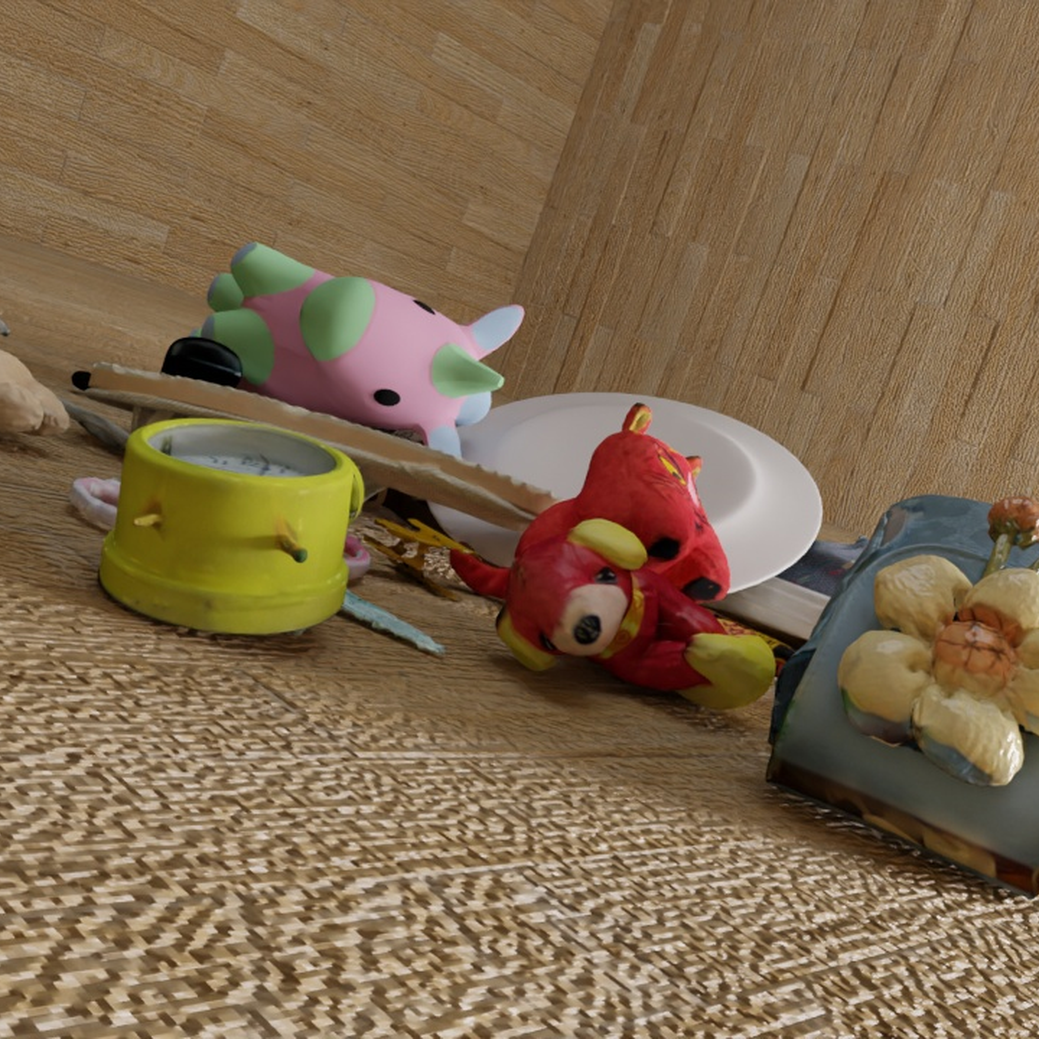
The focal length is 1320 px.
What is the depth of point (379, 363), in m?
0.757
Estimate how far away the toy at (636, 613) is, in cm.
56.4
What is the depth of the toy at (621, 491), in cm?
65.3
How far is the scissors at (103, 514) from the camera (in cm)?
53.5
